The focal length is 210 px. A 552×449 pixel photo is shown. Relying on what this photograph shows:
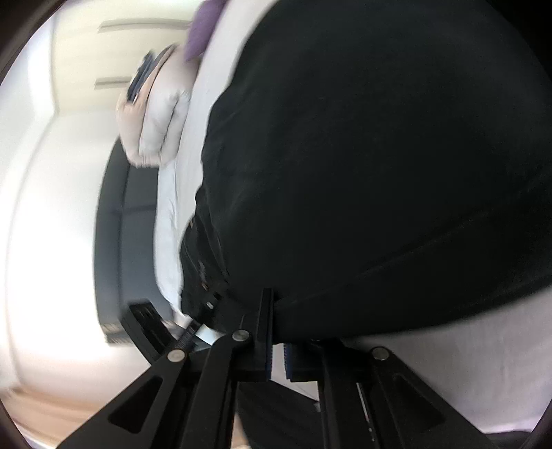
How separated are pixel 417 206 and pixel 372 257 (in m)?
0.028

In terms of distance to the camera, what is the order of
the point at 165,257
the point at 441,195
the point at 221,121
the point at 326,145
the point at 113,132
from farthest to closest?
the point at 113,132
the point at 165,257
the point at 221,121
the point at 326,145
the point at 441,195

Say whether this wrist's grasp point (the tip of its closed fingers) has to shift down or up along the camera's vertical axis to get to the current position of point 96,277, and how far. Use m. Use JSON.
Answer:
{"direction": "down", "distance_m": 0.249}

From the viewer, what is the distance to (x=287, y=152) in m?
0.118

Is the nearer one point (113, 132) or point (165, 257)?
point (165, 257)

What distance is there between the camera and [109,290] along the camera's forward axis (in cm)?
112.6

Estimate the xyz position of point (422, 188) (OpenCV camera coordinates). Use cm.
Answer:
(5.3, -1.8, 6.4)

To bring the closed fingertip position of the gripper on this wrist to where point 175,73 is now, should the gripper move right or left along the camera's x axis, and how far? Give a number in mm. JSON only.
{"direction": "left", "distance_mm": 463}

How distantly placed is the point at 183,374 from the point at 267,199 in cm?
10.4

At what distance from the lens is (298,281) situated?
0.115 meters

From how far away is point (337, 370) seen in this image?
0.204ft

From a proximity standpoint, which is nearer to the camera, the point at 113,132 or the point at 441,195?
the point at 441,195

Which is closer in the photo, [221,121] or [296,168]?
[296,168]

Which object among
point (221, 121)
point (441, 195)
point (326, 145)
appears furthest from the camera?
point (221, 121)

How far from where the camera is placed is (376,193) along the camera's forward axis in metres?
0.078

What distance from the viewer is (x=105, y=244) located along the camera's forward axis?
1215mm

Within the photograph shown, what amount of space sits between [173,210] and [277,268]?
46.03 inches

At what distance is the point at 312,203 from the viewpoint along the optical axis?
104 millimetres

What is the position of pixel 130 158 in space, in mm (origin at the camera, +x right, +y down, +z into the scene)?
(-912, -489, 1034)

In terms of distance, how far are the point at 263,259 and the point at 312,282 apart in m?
0.042

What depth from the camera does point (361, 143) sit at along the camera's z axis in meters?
0.082

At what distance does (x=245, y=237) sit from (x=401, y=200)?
10.5 cm

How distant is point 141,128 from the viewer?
2.805 feet

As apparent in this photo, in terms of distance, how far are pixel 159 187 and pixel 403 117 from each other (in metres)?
1.571

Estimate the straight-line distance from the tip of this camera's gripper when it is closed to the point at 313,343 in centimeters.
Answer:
4.6

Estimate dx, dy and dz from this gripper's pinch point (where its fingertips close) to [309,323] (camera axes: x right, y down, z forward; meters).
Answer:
(0.013, 0.002, -0.038)

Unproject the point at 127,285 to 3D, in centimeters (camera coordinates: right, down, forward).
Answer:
(-104.0, 33.4, 119.3)
